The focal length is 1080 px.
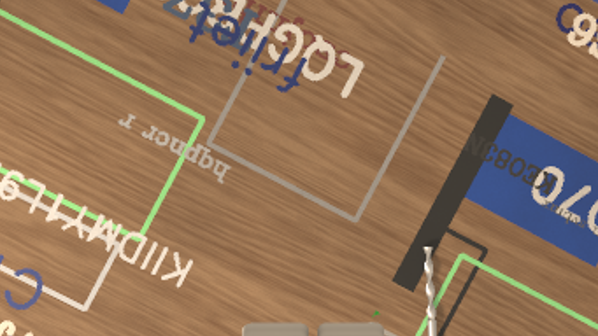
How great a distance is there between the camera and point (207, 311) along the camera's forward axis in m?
0.391

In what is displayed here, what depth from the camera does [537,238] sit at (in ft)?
1.303

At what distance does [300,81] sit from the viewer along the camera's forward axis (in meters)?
0.387

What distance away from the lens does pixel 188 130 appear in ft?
1.267

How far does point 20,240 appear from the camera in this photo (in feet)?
1.263

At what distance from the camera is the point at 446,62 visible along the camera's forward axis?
0.390 meters

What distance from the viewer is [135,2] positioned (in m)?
0.382

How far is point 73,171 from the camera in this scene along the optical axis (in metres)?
0.385

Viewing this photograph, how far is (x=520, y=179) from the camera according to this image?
395 mm
